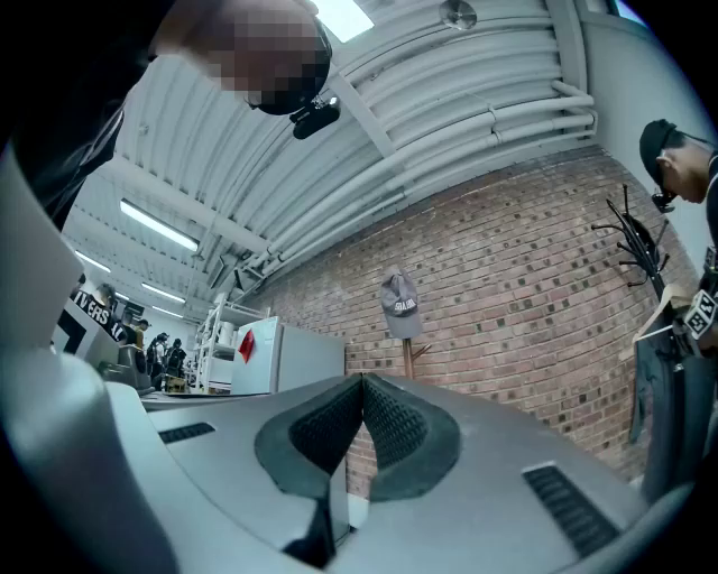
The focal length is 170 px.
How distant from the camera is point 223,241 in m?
2.10

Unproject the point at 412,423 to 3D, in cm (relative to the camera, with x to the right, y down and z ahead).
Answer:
(2.3, 6.2, 6.4)

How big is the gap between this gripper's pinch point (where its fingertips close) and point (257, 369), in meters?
0.86

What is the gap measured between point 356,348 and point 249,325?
71.5 centimetres

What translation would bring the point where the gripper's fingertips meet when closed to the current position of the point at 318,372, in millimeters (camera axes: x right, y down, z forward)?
(-240, 426, 779)

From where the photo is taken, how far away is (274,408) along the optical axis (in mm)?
62

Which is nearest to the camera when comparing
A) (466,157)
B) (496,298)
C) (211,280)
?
(496,298)

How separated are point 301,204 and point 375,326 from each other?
1533 mm

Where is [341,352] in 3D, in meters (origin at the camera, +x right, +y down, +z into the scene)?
(-0.136, 0.434, 1.096)

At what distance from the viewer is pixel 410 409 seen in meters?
0.07

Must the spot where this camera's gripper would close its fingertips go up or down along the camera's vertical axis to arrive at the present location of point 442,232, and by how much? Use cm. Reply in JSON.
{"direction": "up", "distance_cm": 44.9}

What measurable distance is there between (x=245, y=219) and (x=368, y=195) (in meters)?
1.62

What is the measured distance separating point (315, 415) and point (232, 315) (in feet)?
7.61

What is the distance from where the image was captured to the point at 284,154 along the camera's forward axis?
1203 millimetres

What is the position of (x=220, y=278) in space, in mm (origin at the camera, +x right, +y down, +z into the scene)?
(-2529, -176, 2514)

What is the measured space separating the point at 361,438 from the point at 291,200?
2.21m

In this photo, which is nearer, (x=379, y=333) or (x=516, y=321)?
(x=516, y=321)

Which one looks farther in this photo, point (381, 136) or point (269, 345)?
point (381, 136)

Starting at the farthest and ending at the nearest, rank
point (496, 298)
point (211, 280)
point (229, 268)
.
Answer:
1. point (211, 280)
2. point (229, 268)
3. point (496, 298)

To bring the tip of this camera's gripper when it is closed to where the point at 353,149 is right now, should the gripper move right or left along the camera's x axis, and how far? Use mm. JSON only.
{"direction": "left", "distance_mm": 61}

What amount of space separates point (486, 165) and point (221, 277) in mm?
3853

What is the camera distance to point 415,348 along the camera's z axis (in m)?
0.93

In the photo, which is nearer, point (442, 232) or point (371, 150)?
point (442, 232)

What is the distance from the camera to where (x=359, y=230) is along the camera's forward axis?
165.2 centimetres

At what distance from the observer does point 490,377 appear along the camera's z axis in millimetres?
651

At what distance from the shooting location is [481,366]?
0.70 meters

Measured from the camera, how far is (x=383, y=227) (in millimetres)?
1471
